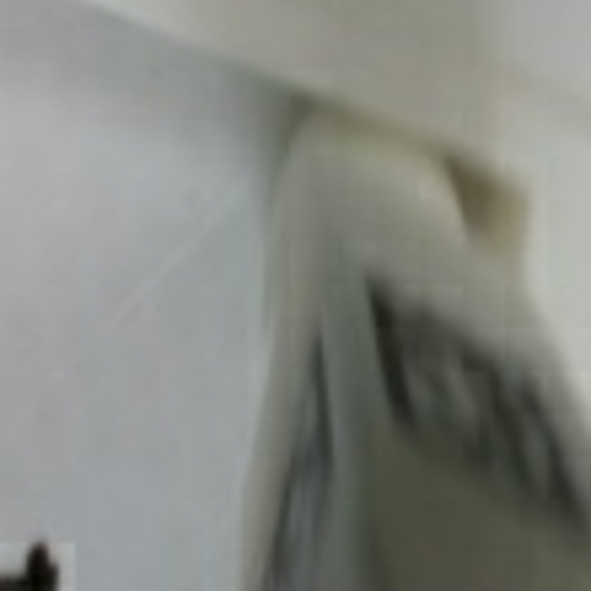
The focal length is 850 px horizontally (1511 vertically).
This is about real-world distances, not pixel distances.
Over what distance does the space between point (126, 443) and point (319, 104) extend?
0.167 ft

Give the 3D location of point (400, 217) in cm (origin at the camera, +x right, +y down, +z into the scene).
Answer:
(1.4, -0.6, 11.6)

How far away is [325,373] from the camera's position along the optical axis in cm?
8.8

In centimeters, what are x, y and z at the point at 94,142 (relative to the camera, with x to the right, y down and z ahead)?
(-3.5, -1.5, 14.7)

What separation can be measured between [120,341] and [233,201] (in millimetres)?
25

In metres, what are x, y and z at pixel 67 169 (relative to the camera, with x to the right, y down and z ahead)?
(-0.039, -0.012, 0.148)

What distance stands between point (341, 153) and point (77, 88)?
0.05 meters

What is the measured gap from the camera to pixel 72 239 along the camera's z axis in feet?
0.49

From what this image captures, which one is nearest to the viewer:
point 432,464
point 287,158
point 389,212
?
point 432,464

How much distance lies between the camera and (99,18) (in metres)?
0.14

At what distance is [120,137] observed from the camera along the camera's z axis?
0.482 feet

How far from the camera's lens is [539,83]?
118 millimetres

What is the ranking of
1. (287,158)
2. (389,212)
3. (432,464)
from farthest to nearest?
(287,158), (389,212), (432,464)

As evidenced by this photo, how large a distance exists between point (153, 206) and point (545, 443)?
0.264 ft

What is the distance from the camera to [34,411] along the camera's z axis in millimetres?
158

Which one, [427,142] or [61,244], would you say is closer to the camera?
[427,142]

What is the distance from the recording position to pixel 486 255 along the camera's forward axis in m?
0.12

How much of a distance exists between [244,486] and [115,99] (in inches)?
1.84

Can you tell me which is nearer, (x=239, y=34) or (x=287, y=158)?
(x=239, y=34)

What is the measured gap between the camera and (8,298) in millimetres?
153

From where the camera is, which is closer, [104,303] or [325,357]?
[325,357]

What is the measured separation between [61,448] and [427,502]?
103 mm

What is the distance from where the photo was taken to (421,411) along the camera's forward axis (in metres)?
0.08
